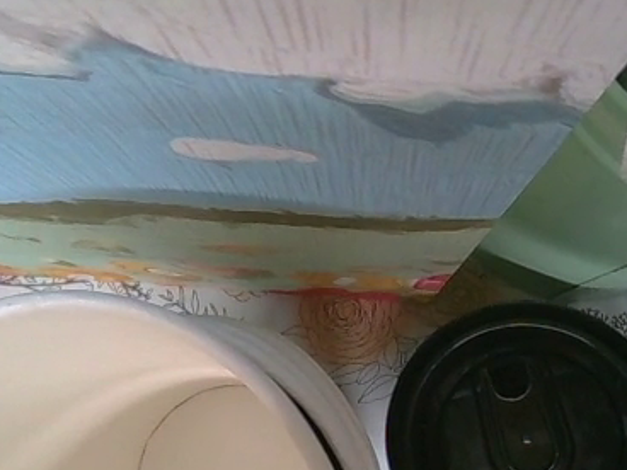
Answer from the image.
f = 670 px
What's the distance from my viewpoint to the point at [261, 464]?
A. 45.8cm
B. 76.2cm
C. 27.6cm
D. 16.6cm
D
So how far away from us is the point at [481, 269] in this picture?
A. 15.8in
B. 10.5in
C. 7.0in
B
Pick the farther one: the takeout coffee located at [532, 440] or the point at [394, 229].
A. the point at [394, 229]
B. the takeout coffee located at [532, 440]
B
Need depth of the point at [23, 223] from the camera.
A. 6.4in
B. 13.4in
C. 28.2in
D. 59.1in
A
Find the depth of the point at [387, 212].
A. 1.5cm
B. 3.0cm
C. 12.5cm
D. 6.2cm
C
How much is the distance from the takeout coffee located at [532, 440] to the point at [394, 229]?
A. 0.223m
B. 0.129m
B
